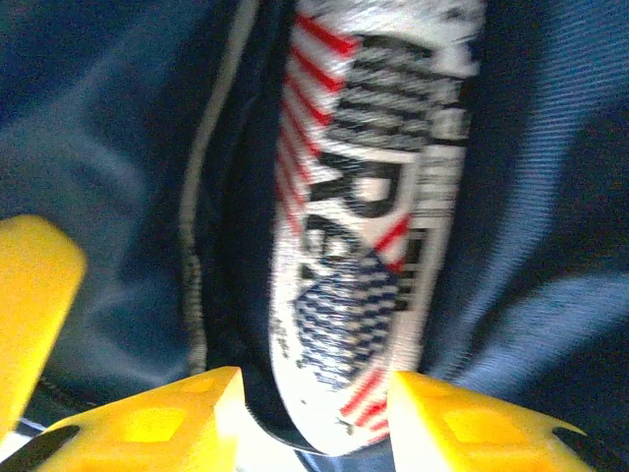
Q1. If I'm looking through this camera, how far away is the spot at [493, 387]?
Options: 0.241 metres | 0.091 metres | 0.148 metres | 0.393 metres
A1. 0.091 metres

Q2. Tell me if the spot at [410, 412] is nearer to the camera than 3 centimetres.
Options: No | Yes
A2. No

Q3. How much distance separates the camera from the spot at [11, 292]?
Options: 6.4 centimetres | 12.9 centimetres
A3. 6.4 centimetres

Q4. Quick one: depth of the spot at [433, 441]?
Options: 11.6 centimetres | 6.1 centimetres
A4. 6.1 centimetres

